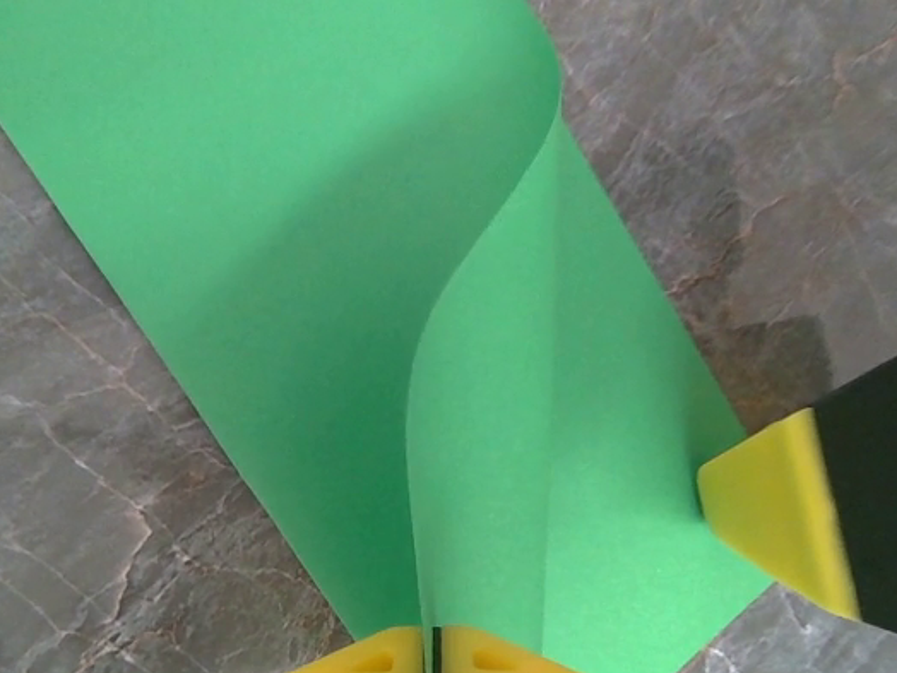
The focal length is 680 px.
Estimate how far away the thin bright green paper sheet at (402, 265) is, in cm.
13.8
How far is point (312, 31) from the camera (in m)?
0.128
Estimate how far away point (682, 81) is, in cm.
15.0
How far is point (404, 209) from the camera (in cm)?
13.1
